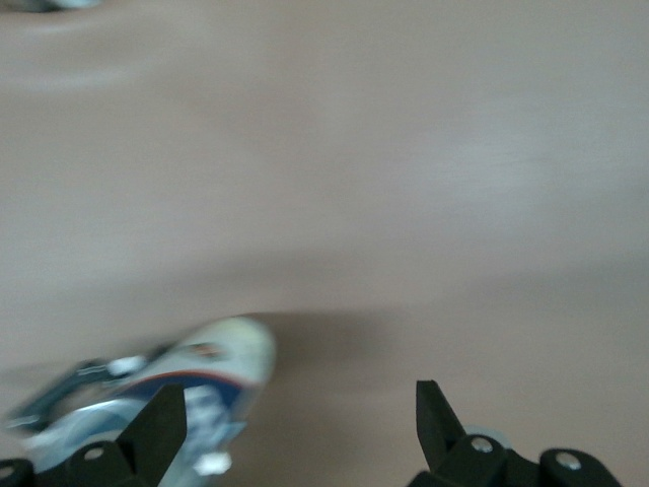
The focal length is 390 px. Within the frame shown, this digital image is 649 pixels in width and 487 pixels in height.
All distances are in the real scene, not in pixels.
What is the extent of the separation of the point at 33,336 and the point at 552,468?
0.497 metres

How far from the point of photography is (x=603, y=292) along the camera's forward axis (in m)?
0.364

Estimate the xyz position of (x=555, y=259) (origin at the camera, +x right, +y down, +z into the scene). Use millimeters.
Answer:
(215, 13, 366)

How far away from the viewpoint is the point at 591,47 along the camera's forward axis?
353 millimetres

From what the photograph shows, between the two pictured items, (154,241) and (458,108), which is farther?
(154,241)

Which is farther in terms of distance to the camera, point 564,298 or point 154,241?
point 154,241

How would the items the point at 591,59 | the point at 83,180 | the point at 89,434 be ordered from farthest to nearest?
the point at 83,180 → the point at 591,59 → the point at 89,434

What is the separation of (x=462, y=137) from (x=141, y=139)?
1.042ft

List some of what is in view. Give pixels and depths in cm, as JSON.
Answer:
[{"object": "can", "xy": [209, 376], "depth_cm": 26.8}]

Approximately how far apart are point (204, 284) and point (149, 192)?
0.360 ft

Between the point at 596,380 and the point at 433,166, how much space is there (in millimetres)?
256

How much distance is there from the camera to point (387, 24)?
0.368 meters

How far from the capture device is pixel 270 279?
393mm

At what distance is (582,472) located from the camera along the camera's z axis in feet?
0.297

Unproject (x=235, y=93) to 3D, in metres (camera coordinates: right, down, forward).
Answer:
(-0.090, -0.149, 0.385)

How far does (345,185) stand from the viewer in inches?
14.99

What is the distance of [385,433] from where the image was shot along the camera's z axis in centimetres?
39.1

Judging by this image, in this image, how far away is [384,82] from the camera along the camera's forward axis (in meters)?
0.371
